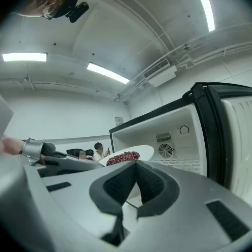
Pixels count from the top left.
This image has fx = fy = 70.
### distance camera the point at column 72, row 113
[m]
2.155m.

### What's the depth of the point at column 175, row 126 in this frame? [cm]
Its depth is about 32.5cm.

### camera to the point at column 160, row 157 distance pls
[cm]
The point at column 160, row 157 sits about 38.1cm away.

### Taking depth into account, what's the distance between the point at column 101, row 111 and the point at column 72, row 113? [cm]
The distance is about 103.7cm.

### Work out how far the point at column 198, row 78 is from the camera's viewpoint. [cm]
It's 138.1cm away.

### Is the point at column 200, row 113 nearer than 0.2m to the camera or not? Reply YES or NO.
YES.

